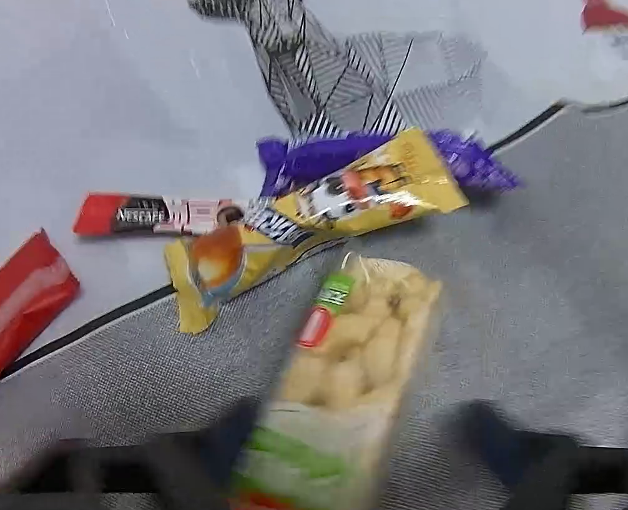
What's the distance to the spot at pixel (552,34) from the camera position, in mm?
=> About 250 millimetres
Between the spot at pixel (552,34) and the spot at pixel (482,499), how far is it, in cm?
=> About 27.3 centimetres
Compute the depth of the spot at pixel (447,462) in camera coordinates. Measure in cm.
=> About 13.6 centimetres
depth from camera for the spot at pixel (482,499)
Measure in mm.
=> About 127 millimetres
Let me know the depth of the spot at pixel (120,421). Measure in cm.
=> About 15.8 centimetres
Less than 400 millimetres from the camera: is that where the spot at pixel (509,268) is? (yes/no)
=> Yes
